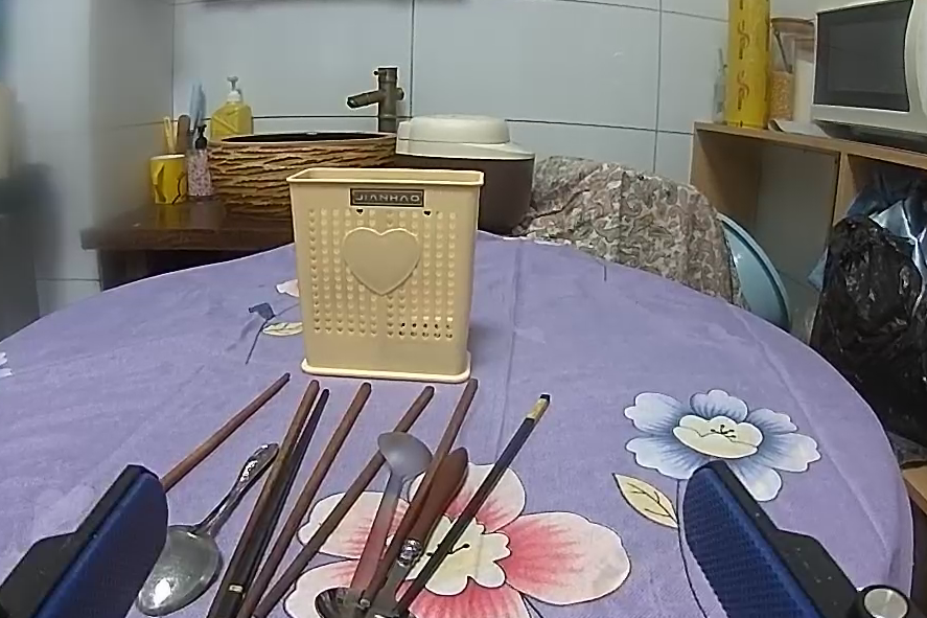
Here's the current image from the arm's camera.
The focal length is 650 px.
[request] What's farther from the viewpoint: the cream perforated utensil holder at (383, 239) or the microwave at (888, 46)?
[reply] microwave
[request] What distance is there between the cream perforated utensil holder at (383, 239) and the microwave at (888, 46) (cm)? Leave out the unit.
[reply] 89.8
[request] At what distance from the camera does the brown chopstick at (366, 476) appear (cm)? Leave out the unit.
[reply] 35.8
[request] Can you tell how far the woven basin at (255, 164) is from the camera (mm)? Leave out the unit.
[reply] 1068
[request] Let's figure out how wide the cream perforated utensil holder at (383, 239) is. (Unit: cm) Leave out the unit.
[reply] 12.7
